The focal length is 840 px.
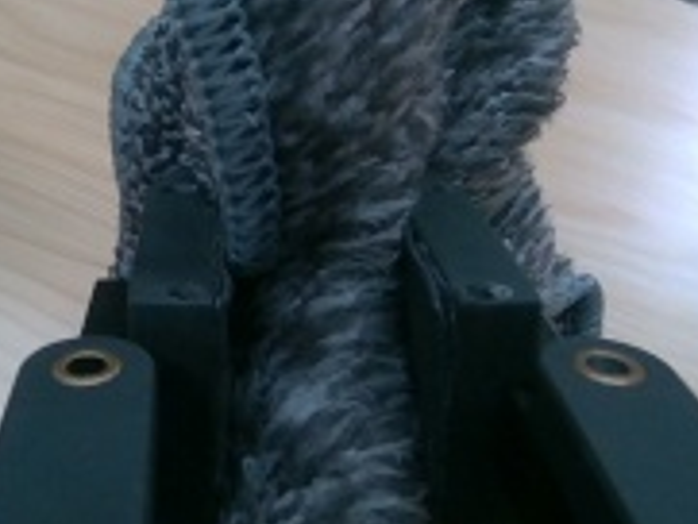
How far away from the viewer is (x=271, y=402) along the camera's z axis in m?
0.086

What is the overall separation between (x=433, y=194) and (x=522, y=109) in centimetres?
1.7

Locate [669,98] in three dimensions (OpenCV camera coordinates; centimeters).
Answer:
(11.3, -5.9, 31.4)

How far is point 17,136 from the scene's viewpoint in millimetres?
283

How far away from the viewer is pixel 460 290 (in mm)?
77

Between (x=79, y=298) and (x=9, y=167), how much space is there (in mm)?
67

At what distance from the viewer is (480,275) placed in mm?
80

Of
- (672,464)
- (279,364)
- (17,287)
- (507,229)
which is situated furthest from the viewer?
(17,287)

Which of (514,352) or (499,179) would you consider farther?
(499,179)

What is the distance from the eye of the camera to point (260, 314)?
0.294 feet

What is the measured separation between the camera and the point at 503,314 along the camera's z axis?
7.6 centimetres

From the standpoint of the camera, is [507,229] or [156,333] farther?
[507,229]

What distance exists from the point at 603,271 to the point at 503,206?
0.156 meters

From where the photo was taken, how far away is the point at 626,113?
307 millimetres

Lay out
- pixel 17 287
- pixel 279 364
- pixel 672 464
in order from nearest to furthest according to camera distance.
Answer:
pixel 672 464
pixel 279 364
pixel 17 287

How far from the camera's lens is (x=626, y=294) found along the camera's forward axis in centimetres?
25.1

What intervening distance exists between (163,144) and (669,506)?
0.201 ft

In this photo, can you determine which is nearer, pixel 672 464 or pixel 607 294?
pixel 672 464

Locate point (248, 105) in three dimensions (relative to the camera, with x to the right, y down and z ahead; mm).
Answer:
(-10, -15, 80)

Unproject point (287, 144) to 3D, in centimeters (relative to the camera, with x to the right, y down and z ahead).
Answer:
(-0.6, -1.2, 8.5)

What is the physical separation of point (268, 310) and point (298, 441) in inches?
0.55

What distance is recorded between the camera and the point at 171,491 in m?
0.077

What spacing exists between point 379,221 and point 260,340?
18mm
